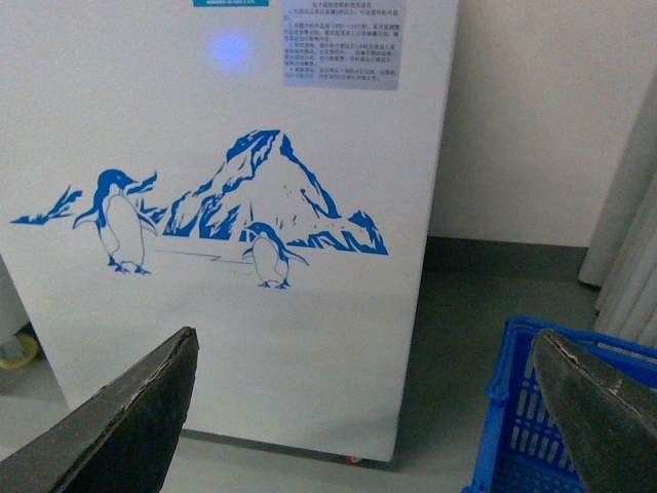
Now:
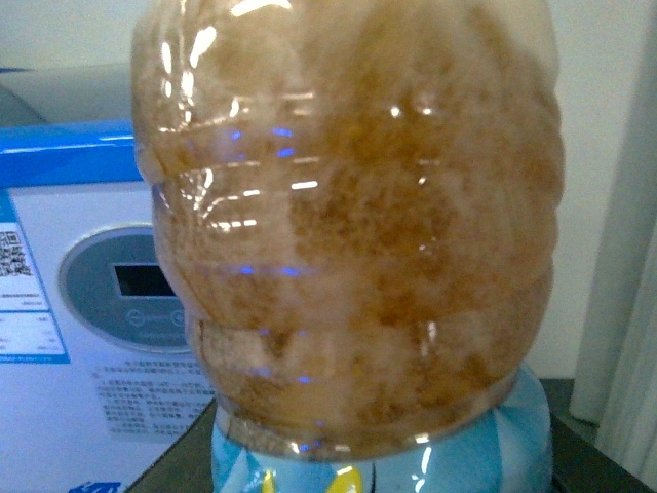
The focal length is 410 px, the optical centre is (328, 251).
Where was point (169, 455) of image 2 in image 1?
on the gripper
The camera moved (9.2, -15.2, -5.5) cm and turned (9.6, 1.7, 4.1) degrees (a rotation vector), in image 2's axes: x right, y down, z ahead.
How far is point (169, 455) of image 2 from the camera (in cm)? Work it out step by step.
In image 1: it moves with the camera, so can't triangulate
Estimated depth ≈ 7.0 cm
